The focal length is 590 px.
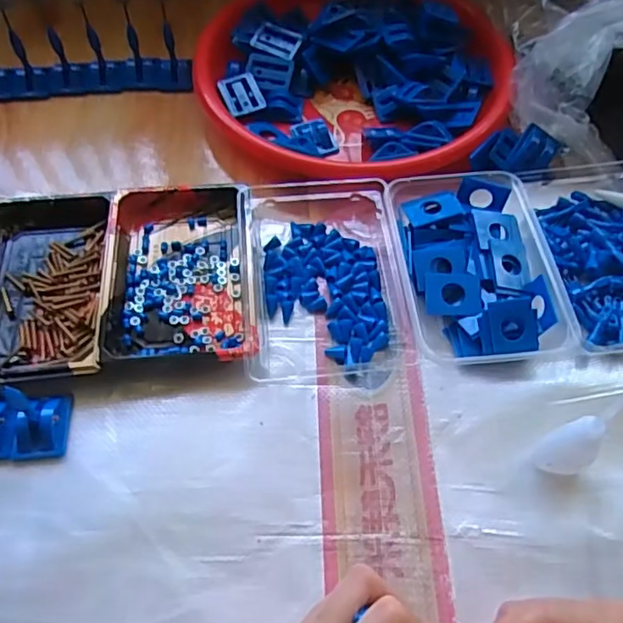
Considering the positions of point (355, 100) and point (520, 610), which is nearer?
point (520, 610)

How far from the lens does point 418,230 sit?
45.6cm

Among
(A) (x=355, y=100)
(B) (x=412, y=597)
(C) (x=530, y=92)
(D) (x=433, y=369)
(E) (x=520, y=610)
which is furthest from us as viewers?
(A) (x=355, y=100)

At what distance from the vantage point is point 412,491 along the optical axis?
0.38 meters

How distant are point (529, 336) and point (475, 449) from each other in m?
0.09

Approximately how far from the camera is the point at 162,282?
1.521 feet

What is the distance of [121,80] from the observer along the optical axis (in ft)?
1.95

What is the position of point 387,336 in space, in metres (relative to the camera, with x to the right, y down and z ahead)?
(0.056, 0.018, 0.435)

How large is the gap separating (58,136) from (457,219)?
388 millimetres

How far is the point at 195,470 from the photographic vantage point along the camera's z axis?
0.39m

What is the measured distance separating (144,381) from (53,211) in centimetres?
17.9

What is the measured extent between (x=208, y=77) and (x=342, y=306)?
10.72 inches

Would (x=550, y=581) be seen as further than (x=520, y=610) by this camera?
Yes

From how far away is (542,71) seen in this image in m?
0.51

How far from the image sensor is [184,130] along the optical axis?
0.56m

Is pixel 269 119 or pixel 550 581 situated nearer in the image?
pixel 550 581

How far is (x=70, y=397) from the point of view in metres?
0.41

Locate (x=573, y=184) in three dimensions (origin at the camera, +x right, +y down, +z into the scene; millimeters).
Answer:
(230, -112, 506)

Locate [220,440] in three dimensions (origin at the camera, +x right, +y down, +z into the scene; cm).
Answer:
(-6.0, 8.6, 39.9)

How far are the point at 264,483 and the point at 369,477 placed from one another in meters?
0.07

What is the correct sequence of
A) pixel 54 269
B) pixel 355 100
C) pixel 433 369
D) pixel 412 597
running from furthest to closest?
pixel 355 100 > pixel 54 269 > pixel 433 369 > pixel 412 597

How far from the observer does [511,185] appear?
47.3 centimetres

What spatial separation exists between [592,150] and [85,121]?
475mm
